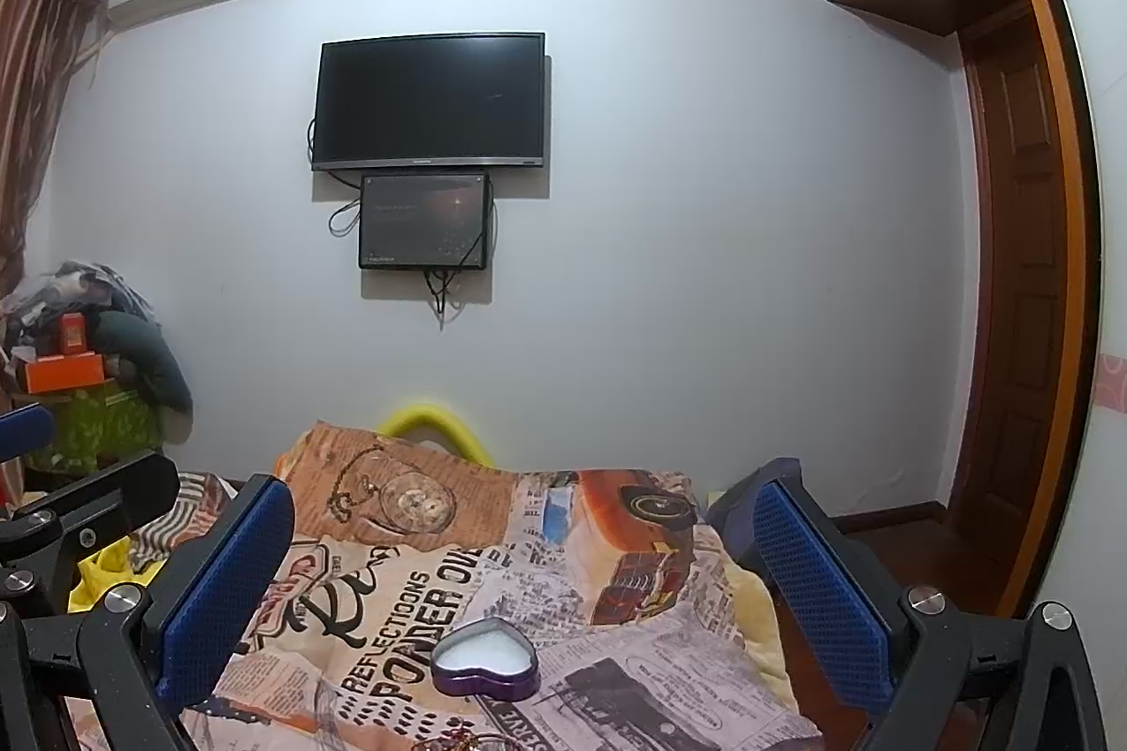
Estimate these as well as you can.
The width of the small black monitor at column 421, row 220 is 0.396 metres.
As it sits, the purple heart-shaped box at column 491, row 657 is 0.019 metres tall.
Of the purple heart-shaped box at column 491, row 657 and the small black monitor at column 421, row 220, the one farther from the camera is the small black monitor.
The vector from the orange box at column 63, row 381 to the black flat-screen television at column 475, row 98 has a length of 1.566 metres.
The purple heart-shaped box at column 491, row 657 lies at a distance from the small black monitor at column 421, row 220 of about 1.340 metres.
